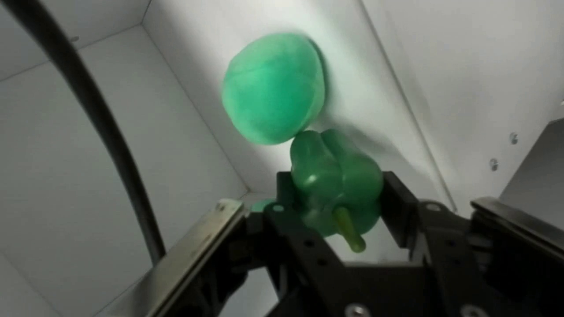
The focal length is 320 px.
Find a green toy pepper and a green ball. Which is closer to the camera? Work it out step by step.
Green toy pepper: at (337, 178), depth ≈ 14.6 cm
Green ball: at (273, 96), depth ≈ 17.6 cm
Compare the depths: 14.6 < 17.6
Closer: green toy pepper
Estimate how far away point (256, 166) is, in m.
0.356
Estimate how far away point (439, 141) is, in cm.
18.3
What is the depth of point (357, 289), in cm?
7.5
